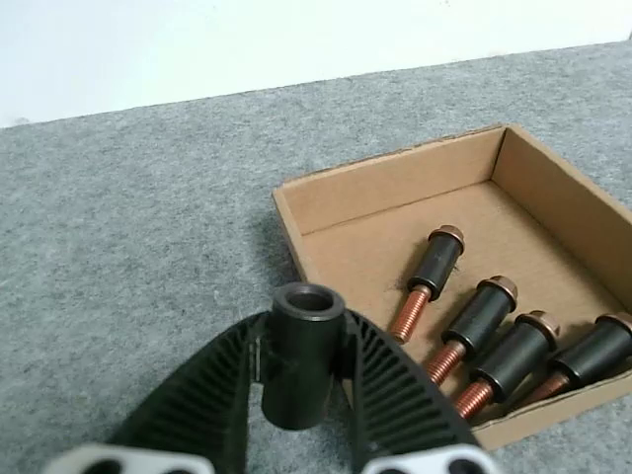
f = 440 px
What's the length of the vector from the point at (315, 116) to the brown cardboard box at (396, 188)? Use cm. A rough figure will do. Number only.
14
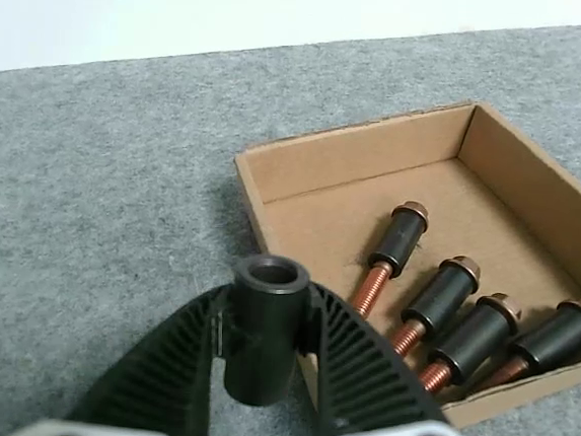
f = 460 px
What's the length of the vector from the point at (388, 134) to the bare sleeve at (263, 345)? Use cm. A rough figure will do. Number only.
19
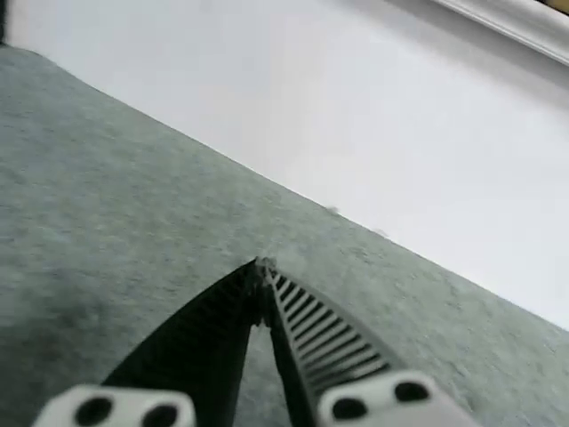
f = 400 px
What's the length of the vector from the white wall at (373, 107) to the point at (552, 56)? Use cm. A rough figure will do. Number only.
16
